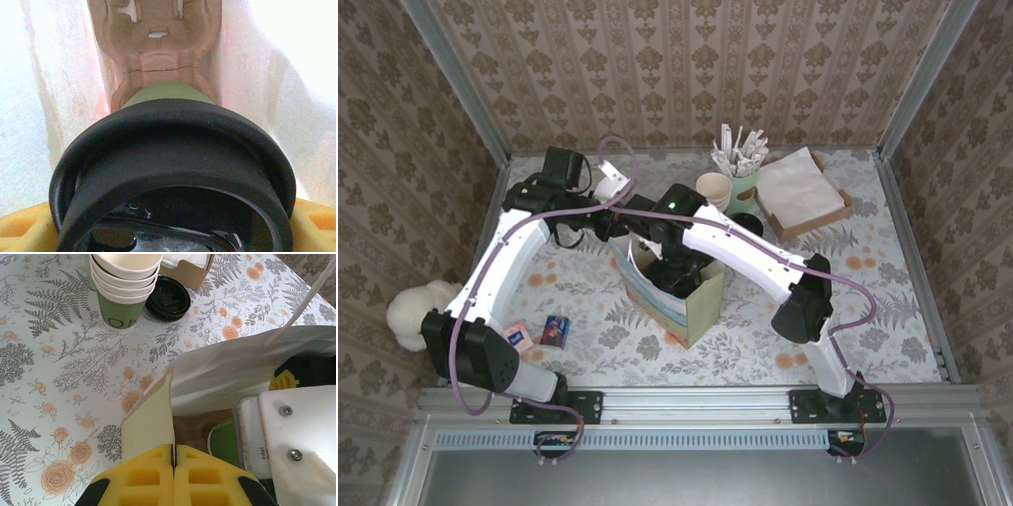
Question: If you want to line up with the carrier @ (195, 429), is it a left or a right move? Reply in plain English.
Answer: I'm going with right.

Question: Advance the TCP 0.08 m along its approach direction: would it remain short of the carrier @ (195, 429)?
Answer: Yes

